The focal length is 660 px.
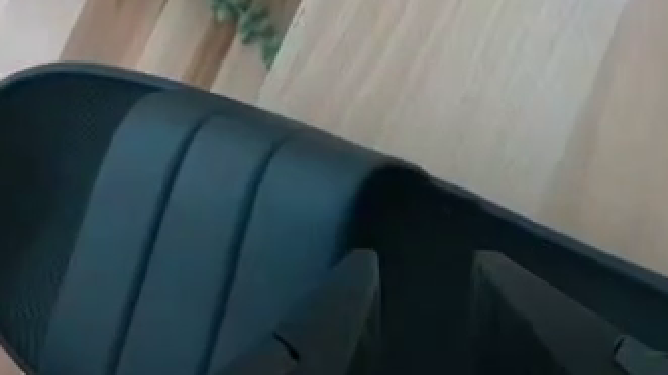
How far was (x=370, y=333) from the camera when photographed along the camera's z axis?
87mm

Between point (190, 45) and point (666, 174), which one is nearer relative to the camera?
point (666, 174)

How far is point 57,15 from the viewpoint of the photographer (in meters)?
0.377

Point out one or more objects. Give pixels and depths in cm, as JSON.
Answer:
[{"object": "ribbed strap", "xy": [180, 234], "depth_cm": 14.4}]

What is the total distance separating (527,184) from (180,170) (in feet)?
0.335

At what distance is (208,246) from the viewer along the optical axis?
141mm

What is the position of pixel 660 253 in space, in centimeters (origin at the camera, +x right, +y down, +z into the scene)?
(9.6, 1.9, 18.6)

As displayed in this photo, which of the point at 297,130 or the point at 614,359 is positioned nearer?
the point at 614,359

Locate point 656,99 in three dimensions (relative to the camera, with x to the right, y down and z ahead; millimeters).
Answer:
(97, -26, 189)

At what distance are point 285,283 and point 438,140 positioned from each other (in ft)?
0.269

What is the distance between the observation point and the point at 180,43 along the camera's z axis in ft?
1.197

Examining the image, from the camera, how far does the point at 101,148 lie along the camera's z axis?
0.177m

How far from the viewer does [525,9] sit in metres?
0.195

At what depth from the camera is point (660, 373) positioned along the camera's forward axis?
0.063 m

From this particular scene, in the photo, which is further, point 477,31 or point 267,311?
point 477,31

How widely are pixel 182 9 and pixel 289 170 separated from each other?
0.850ft

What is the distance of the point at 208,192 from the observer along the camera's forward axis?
0.143m

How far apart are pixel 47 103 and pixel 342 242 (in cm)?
10.0
